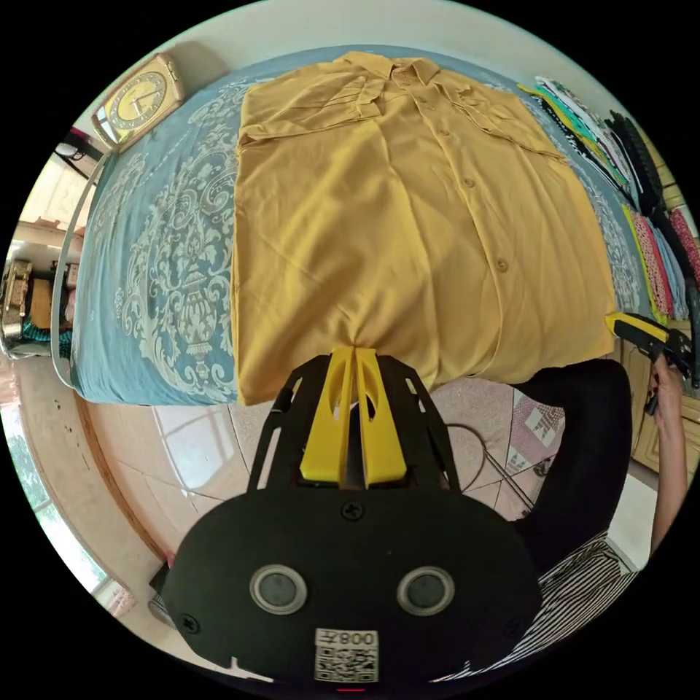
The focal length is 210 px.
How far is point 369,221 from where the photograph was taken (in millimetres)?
200

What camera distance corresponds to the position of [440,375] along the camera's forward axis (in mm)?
228

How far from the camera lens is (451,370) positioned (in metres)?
0.226

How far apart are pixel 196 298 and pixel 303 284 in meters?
0.166

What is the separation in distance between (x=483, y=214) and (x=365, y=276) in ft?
0.613

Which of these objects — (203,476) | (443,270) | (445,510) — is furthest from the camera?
(203,476)

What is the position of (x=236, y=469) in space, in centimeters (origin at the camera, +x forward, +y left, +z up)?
(91.5, 64.2, -61.0)

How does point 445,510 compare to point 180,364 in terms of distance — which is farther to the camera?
point 180,364

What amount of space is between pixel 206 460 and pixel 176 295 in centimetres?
115.0

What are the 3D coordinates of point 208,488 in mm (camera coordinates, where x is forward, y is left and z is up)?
(955, 939, -841)

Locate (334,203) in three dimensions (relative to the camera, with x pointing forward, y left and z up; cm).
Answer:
(19.6, 2.2, 17.8)

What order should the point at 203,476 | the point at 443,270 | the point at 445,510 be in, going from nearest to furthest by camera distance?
the point at 445,510
the point at 443,270
the point at 203,476

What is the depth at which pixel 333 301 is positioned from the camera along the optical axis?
20.8 cm

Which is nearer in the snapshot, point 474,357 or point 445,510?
point 445,510

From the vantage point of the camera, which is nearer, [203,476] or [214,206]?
[214,206]

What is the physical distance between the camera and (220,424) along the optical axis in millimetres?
891

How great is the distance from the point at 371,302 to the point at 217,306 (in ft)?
0.636

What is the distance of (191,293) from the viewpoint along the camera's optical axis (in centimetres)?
22.6

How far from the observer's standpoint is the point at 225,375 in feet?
0.759

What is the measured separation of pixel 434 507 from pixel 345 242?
23.1cm

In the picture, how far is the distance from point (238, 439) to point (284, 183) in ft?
3.489

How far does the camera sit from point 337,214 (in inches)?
7.75

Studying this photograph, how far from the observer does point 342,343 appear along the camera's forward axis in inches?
8.22
